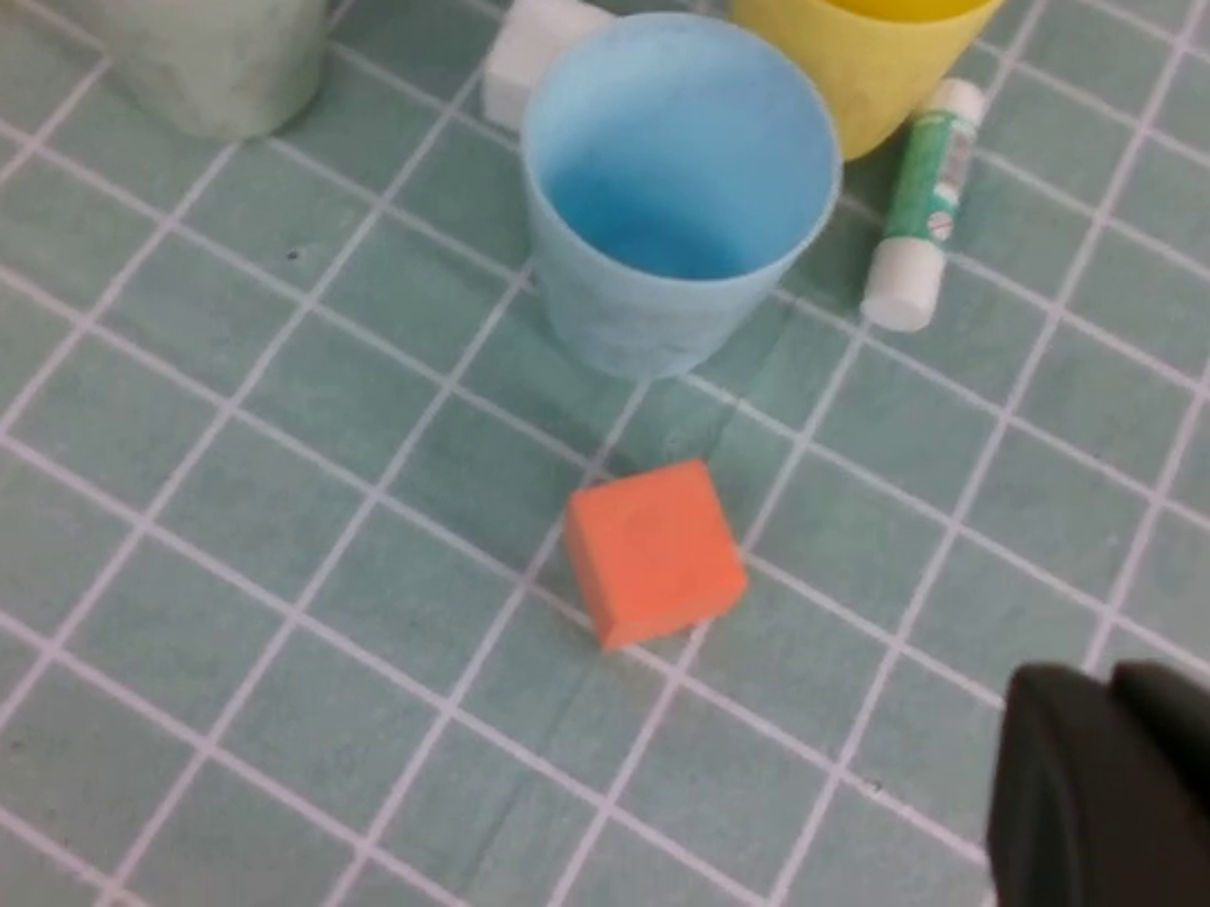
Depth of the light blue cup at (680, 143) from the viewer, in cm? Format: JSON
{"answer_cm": 38.2}
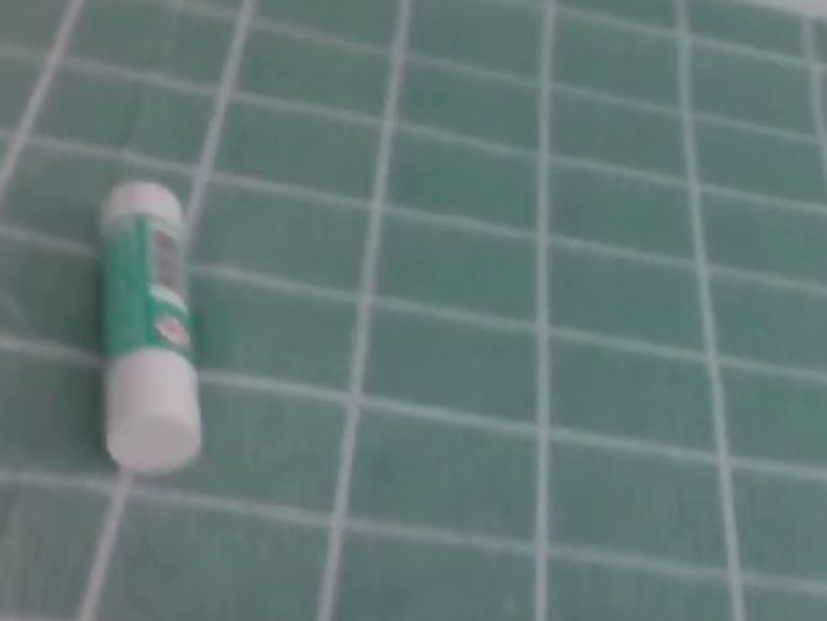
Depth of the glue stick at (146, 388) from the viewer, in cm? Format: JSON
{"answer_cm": 38.0}
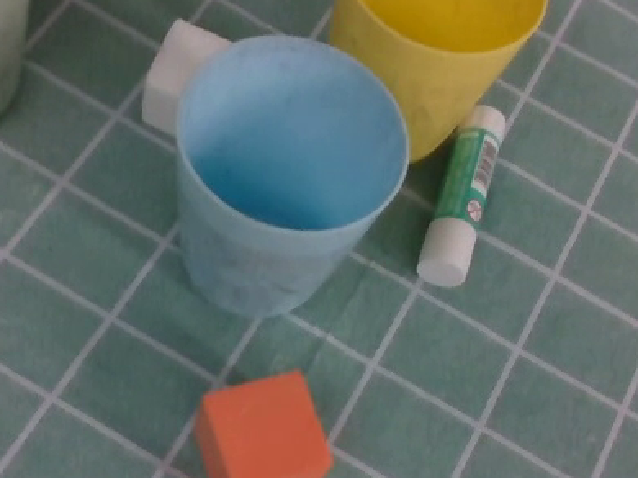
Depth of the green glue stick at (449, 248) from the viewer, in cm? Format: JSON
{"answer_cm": 40.3}
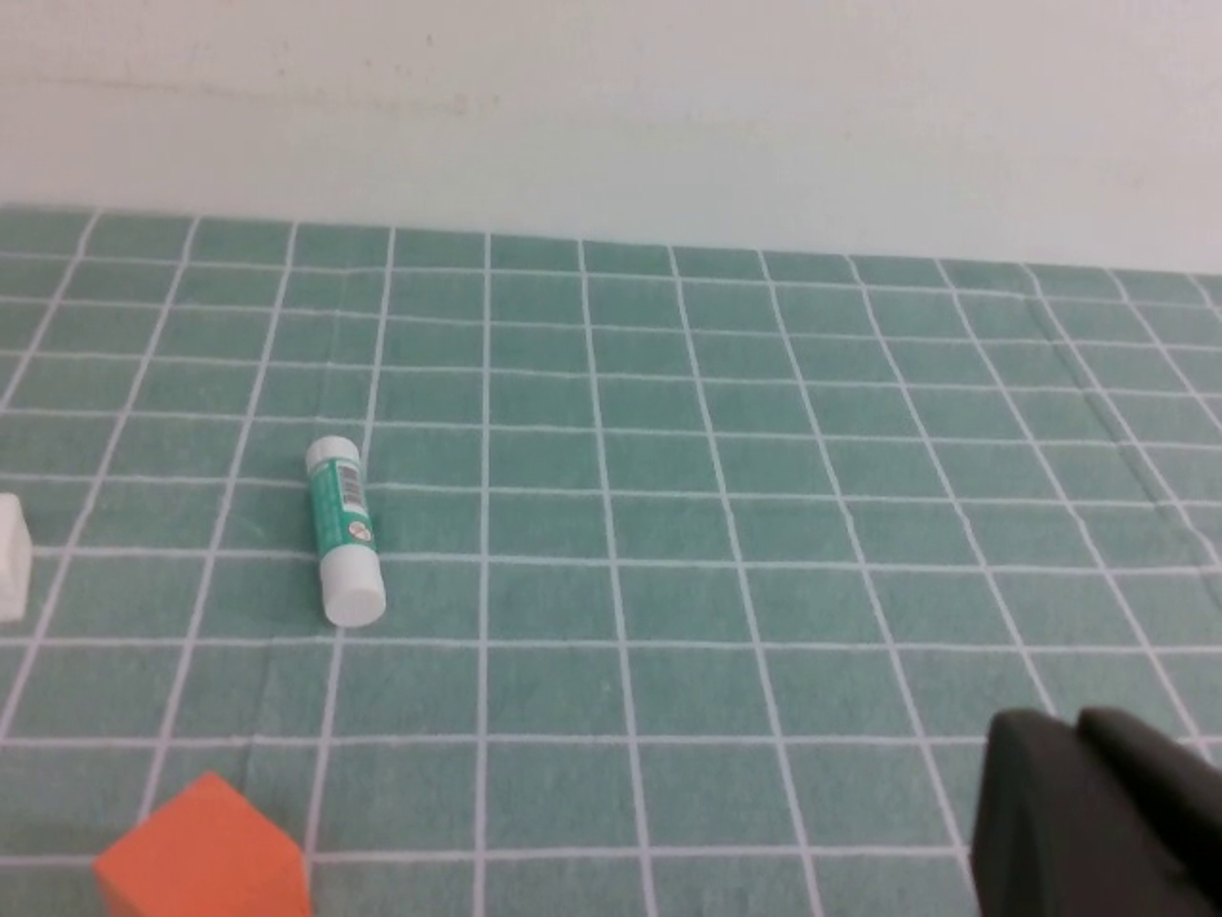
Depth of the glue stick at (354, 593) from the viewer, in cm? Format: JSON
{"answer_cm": 39.3}
